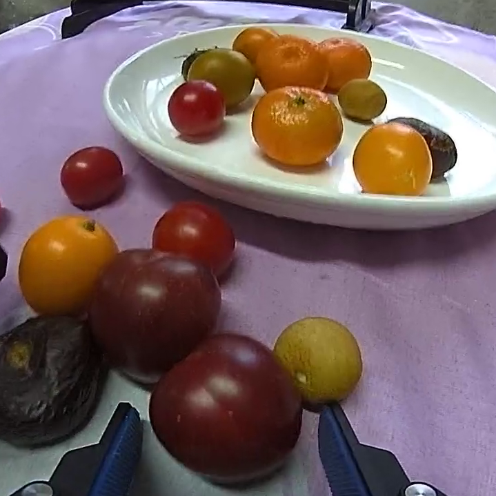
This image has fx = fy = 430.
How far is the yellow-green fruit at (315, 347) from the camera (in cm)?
12.4
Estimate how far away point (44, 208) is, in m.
0.196
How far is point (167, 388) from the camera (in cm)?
10.6
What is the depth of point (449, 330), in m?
0.146
